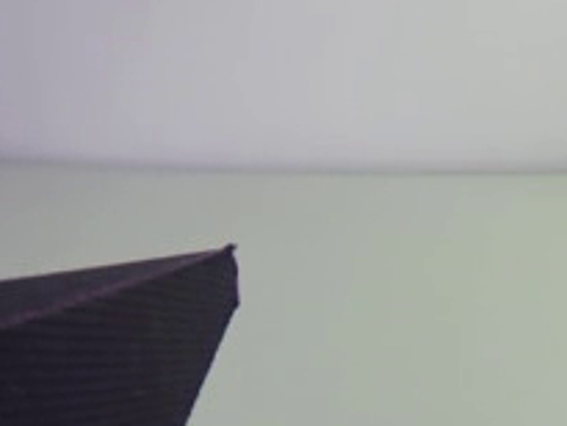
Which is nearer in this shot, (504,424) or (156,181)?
(504,424)

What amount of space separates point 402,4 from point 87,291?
717 mm

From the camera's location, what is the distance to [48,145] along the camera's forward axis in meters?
0.926

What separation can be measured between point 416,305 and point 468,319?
45 mm

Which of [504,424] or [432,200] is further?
[432,200]

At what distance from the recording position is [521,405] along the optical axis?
0.349m

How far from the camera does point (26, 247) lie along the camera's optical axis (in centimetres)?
63.4

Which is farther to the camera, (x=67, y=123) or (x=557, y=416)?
(x=67, y=123)

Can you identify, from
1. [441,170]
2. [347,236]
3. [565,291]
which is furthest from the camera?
[441,170]

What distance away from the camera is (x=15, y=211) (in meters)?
0.737

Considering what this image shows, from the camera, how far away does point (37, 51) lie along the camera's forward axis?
87.6 cm

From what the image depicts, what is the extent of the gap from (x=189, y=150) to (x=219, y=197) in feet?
0.467

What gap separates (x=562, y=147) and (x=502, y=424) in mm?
506

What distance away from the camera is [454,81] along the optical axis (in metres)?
0.742

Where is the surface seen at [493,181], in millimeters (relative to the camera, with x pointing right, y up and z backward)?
(251, 36, -728)

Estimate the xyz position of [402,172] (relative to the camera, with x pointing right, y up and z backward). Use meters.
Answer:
(0.153, 0.051, -0.801)

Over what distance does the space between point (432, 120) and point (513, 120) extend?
0.102 meters

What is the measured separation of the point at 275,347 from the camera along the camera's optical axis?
445 mm

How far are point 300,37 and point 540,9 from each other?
302mm

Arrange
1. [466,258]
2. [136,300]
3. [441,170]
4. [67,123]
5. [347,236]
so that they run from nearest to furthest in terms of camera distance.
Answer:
[136,300]
[466,258]
[347,236]
[441,170]
[67,123]

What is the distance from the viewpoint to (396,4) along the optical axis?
72.5cm

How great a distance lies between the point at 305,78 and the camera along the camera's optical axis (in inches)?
31.02

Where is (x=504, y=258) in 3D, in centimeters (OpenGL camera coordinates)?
(19.3, -4.4, -53.4)
